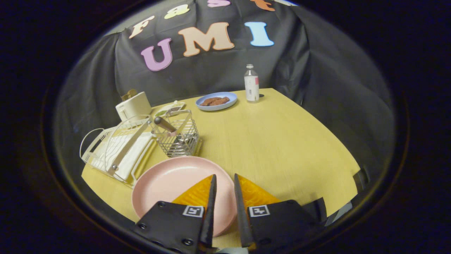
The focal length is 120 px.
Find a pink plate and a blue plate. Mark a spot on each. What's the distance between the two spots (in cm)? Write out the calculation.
Pink plate: at (179, 172), depth: about 23.0 cm
Blue plate: at (221, 94), depth: about 58.7 cm
Gap in the image plane: about 34.0 cm
Depth gap = 58.7 - 23.0 = 35.7 cm
Total distance = sqrt(gap in the image plane^2 + depth gap^2) = sqrt(34.0^2 + 35.7^2) = 49.3 cm
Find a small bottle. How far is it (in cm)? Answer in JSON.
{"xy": [251, 77], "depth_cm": 42.0}
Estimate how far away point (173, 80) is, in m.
0.726
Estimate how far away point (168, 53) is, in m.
0.569
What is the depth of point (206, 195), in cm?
9.6
